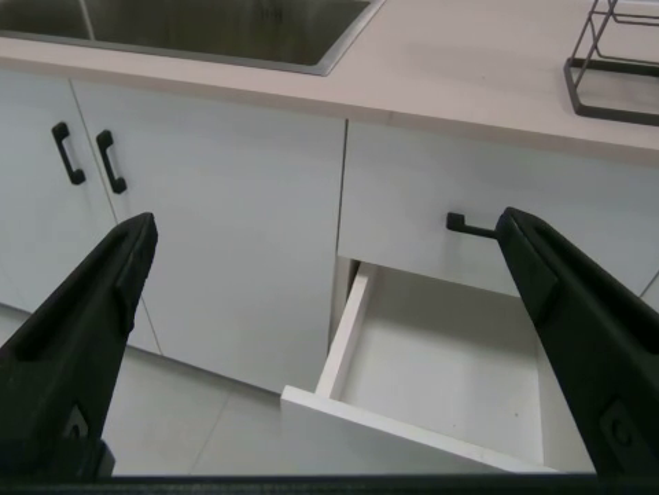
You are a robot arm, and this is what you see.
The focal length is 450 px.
Question: What's the spatial distance between pixel x=503, y=429 and the open white drawer located at x=451, y=371?
Answer: 106 millimetres

Question: I want to know how far the open white drawer located at x=451, y=371 is from the camera.
Answer: 715 millimetres

Question: Which one is deeper in the image, pixel x=0, y=439 or pixel x=409, y=312?
Answer: pixel x=409, y=312

Question: Is pixel x=278, y=206 nearer than 800 millimetres to the camera or not?
Answer: yes

Question: How much extra distance from the camera does pixel x=172, y=365 have compared with pixel x=503, y=429?
Answer: 390 millimetres

Question: How far away from the viewer does pixel x=54, y=147 sit?
Answer: 661 millimetres

